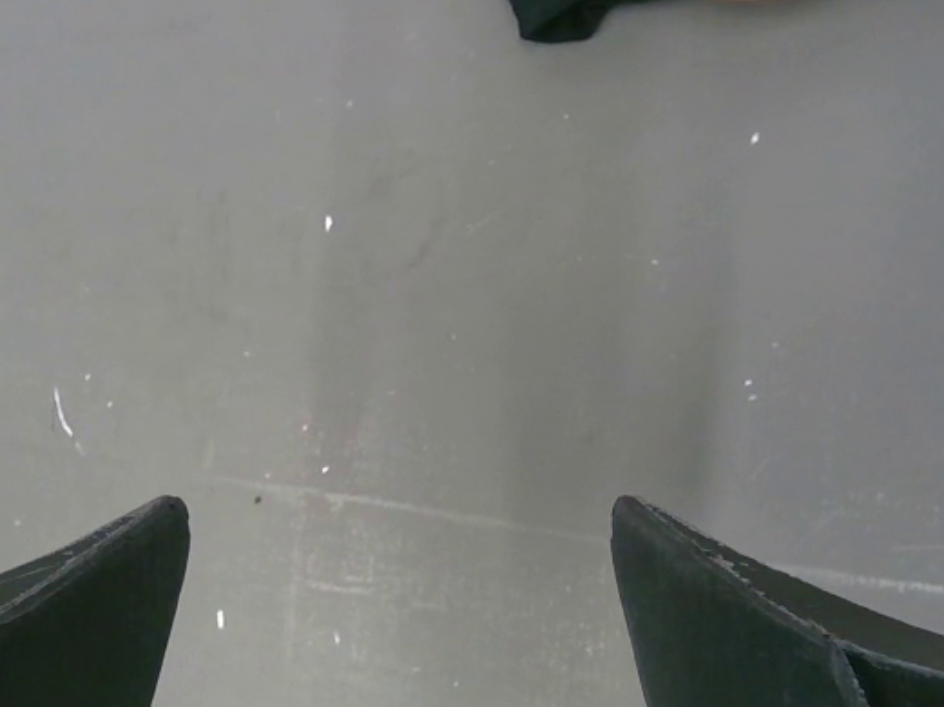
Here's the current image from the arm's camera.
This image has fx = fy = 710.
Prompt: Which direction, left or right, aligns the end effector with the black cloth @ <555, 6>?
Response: right

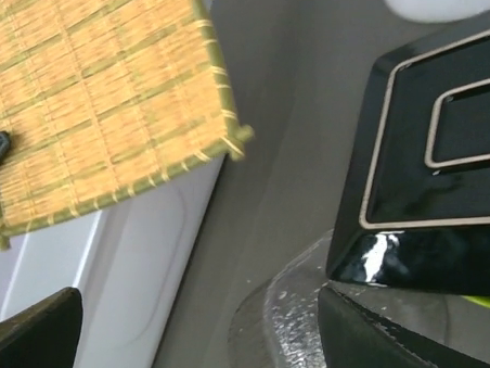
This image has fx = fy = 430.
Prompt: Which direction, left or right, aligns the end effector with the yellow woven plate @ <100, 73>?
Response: left

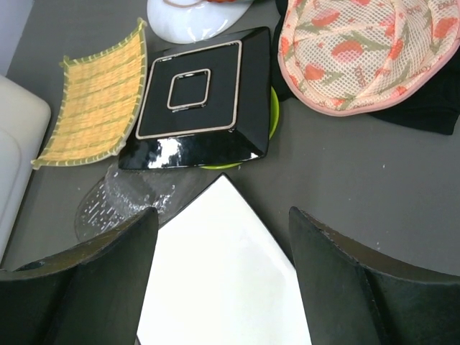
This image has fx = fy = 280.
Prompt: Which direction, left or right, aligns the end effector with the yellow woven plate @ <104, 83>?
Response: left

